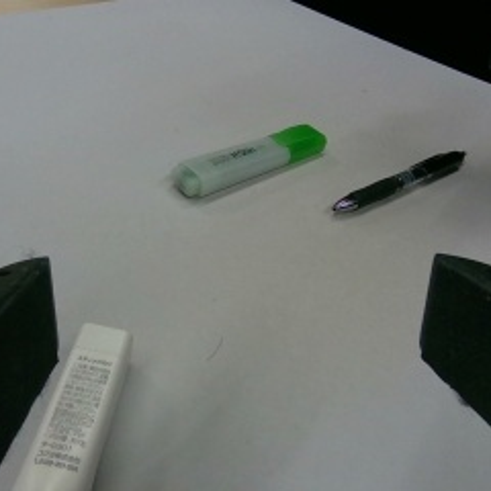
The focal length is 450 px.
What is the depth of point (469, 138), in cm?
37.7
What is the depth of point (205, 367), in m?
0.184
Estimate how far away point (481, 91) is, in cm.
46.2
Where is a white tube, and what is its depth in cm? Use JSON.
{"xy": [64, 455], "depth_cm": 13.1}
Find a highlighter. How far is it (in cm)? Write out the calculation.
Location: (224, 168)
Endpoints: (245, 144), (255, 175)
Apparent span = √((255 - 245)² + (175 - 144)²) = 33 px
Real span ≈ 2.1 cm
Depth = focal length × real span / apparent span = 450 × 2.1 / 33 = 28.6 cm
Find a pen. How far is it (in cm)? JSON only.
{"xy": [434, 168], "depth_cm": 31.1}
